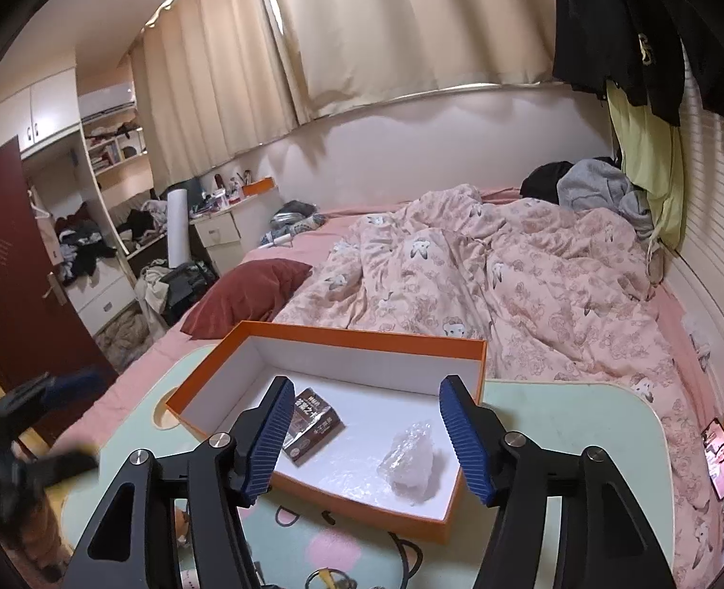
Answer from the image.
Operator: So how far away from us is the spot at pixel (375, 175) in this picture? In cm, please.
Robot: 145.4 cm
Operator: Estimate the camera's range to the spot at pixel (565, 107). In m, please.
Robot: 0.859 m
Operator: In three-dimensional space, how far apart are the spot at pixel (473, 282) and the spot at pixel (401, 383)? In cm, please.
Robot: 49.4 cm
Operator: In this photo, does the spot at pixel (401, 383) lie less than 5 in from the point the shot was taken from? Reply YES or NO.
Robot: NO
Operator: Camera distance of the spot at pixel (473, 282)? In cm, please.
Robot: 66.6 cm
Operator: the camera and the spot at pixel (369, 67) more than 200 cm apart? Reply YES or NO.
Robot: NO
